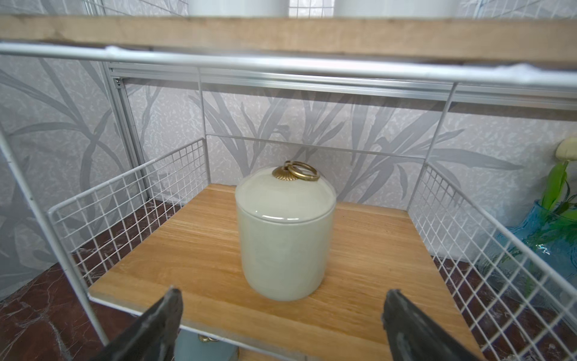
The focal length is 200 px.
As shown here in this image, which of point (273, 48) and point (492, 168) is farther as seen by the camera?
point (492, 168)

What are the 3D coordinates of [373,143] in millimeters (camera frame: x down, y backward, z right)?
(-92, -519, 235)

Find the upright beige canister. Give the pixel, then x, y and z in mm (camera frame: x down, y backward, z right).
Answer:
(286,237), at (33, -129, 3)

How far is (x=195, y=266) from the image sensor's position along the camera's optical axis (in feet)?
0.618

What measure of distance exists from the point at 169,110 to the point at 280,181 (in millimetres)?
602

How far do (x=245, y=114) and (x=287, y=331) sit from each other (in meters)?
0.510

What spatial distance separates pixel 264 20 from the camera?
68 millimetres

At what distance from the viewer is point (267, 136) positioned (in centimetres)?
57.4

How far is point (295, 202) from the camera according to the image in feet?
0.430

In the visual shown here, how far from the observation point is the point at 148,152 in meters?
0.683

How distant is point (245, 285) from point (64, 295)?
50.2 centimetres

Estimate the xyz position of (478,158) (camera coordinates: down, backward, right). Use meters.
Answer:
(-0.051, -0.478, 0.466)

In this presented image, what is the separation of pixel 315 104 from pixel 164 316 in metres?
0.508

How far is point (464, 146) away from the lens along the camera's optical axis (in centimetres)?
47.6

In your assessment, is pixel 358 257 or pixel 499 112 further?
pixel 499 112

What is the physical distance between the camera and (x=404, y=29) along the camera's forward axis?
0.062 m

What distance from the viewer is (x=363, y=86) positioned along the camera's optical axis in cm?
44.1
